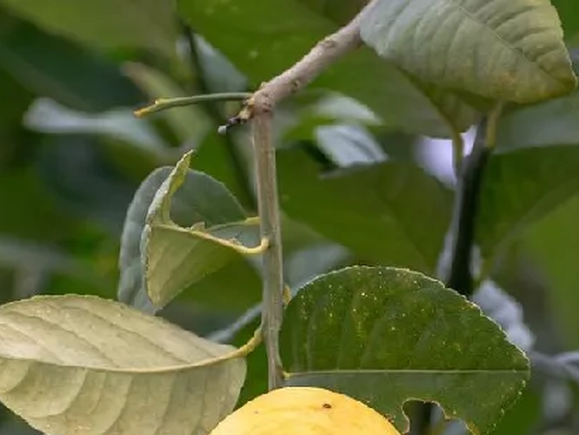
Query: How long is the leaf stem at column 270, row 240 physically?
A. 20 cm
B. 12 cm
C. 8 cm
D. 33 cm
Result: C. 8 cm
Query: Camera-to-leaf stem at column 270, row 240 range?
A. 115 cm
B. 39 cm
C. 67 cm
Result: C. 67 cm
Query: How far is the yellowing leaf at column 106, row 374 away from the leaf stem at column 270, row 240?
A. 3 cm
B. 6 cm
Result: B. 6 cm
